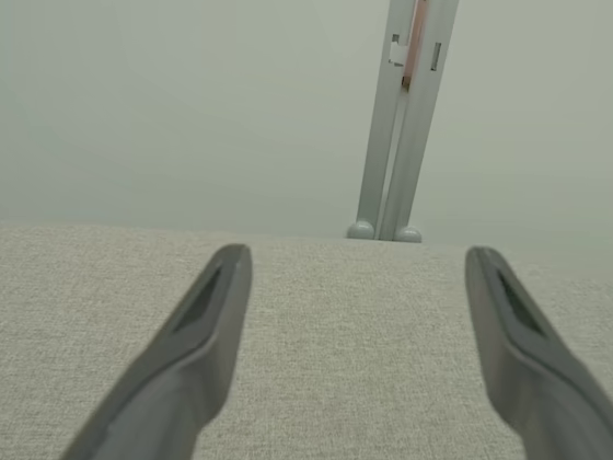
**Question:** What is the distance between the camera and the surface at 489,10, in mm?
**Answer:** 656

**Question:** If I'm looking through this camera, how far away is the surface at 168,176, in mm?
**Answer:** 739

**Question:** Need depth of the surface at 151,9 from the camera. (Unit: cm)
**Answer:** 64.2

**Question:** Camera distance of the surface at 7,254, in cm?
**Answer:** 38.8

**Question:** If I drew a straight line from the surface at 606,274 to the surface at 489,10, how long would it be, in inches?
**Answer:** 14.8

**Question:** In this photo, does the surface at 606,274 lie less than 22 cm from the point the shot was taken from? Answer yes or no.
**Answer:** no

